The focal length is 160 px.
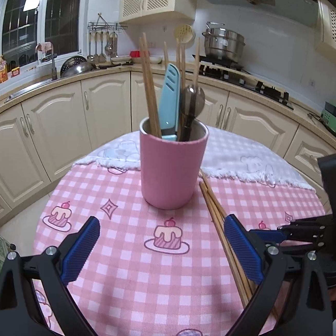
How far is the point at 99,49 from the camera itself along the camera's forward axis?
1201 mm

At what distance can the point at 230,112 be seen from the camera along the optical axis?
790mm

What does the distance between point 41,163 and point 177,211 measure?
1108 mm

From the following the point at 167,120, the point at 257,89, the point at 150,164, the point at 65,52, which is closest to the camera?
the point at 150,164

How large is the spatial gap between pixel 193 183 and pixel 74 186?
191mm

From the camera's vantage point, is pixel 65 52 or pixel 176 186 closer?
pixel 176 186

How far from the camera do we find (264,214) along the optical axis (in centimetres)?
22.2

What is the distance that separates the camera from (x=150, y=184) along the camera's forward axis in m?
0.20

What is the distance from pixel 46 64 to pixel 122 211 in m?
1.53

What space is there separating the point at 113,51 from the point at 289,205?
6.278 feet

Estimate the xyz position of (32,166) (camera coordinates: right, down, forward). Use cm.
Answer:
(-93.2, -1.5, 80.6)

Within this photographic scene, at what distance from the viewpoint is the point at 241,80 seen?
733mm

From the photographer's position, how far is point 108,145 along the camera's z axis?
32.8 centimetres

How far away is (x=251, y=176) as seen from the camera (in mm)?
281

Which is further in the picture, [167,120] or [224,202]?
[224,202]

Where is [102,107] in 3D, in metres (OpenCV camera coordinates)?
(-0.491, -0.466, 1.079)

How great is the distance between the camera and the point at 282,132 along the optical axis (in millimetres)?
636
